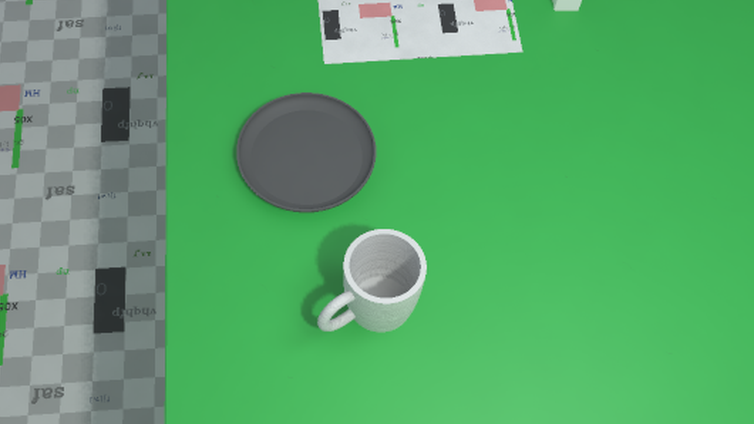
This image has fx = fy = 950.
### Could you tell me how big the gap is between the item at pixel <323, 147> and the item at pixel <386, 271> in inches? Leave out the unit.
2.8

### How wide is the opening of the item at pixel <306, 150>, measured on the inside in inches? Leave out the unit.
5.2

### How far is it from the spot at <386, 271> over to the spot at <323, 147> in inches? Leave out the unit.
6.0

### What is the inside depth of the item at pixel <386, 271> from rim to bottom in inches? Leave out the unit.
3.0

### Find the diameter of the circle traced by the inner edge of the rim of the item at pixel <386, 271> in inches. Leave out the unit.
2.4

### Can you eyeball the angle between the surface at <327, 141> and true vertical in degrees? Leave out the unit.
90

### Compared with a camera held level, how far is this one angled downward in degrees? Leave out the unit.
61

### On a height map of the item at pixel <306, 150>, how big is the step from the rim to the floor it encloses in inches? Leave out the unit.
0.5

